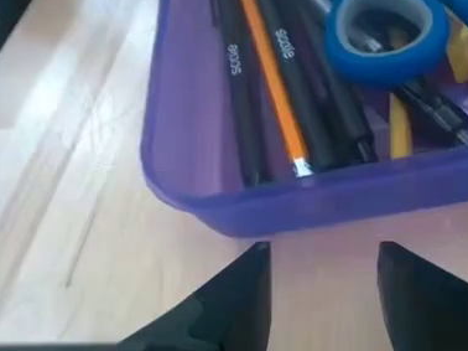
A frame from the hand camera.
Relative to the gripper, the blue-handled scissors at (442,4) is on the right.
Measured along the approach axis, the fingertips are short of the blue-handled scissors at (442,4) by 45 millimetres.
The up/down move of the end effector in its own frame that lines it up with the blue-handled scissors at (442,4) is 68 millimetres up.
